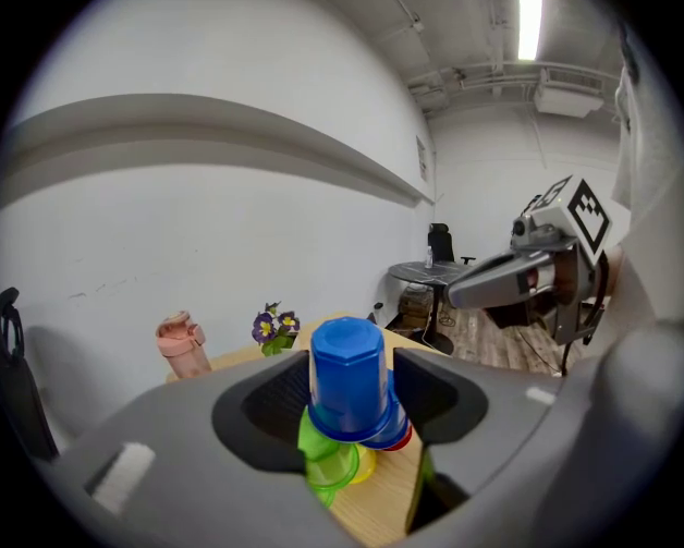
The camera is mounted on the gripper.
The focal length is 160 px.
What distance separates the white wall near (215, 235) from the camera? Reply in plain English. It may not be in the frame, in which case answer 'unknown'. I'd say 48.1cm.
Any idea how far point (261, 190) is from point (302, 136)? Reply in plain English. approx 29.5cm
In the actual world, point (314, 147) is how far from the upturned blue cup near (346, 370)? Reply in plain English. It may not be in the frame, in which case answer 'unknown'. I'd say 90.8cm.
